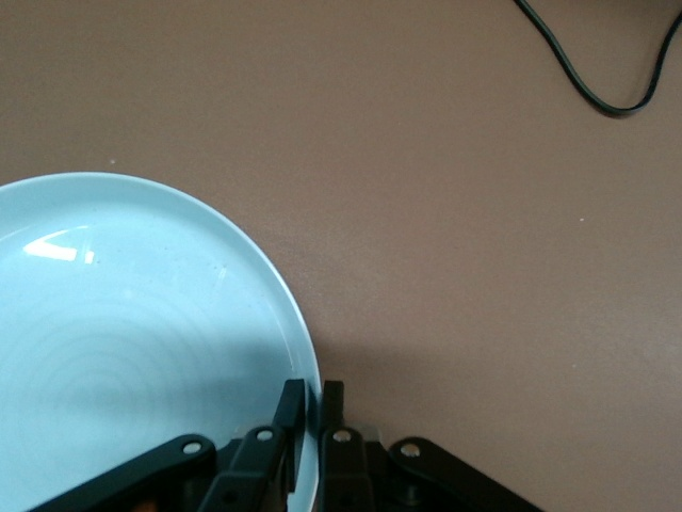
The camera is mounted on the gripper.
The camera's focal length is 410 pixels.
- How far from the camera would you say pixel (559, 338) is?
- 21.4cm
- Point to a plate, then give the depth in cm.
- (140, 341), 17.3cm
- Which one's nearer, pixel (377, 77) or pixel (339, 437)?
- pixel (339, 437)
